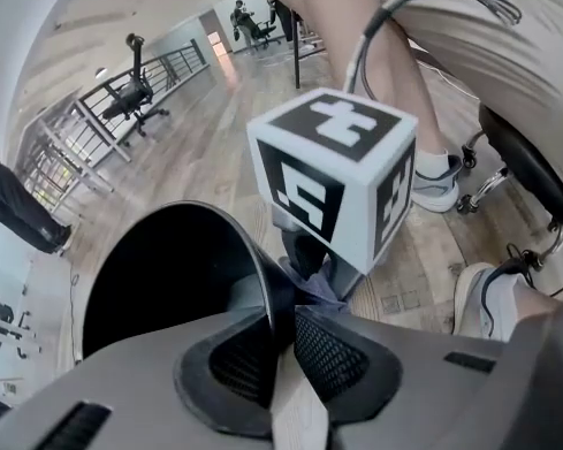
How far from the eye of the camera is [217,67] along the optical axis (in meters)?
2.538

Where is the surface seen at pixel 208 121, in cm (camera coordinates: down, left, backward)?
(-64.8, 45.5, -94.5)

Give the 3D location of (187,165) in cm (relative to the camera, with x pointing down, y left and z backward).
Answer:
(-27.5, 43.5, -72.0)

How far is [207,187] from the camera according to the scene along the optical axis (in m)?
0.576

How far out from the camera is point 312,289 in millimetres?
181

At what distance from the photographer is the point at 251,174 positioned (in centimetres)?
53.7

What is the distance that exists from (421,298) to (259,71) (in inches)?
79.89

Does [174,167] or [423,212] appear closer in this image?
[423,212]

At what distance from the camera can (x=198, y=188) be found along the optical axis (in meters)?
0.593

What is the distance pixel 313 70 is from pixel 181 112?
1.282m

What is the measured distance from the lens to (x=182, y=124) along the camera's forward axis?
1.115 m

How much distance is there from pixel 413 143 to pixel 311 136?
0.053m

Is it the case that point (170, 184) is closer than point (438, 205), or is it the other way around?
point (438, 205)

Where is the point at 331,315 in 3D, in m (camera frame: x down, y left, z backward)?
(0.054, -0.029, -0.094)

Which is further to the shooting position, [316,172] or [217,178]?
[217,178]

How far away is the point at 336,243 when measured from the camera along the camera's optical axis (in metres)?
0.093

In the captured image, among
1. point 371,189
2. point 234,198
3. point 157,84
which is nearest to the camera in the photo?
point 371,189

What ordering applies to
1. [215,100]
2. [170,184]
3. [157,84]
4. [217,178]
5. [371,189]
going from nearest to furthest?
[371,189]
[217,178]
[170,184]
[215,100]
[157,84]

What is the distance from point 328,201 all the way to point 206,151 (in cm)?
81.7

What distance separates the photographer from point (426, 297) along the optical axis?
0.241 m

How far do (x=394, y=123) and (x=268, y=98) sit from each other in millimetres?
1052

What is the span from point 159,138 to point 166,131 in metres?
0.086

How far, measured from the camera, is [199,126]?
37.51 inches
